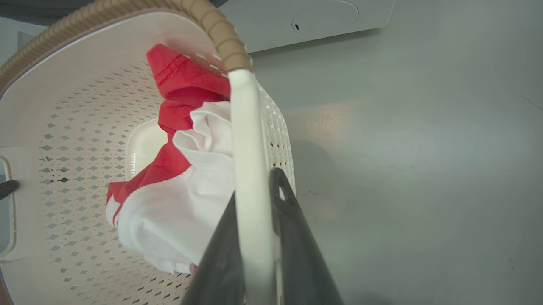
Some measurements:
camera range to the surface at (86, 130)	22 centimeters
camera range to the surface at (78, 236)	21 centimeters
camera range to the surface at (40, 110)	19 centimeters
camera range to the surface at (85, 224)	22 centimeters
